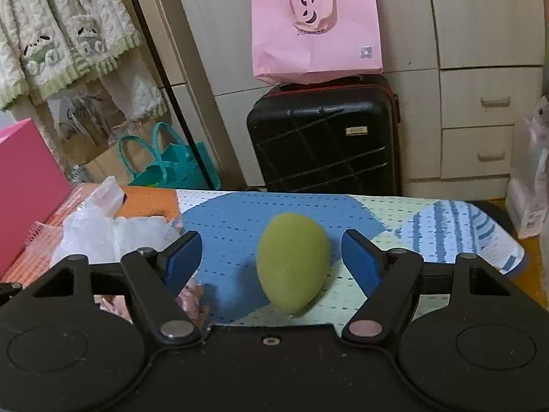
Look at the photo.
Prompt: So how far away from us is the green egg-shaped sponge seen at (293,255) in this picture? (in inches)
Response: Around 6.0 in

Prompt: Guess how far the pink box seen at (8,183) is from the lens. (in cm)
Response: Around 26.3 cm

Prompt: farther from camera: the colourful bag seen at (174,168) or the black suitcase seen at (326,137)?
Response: The colourful bag

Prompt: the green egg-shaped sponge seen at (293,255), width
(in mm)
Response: Around 37 mm

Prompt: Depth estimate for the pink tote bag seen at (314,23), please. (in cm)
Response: Around 68.3 cm

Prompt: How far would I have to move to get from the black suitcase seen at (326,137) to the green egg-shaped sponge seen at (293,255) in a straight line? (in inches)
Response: Around 23.1 in

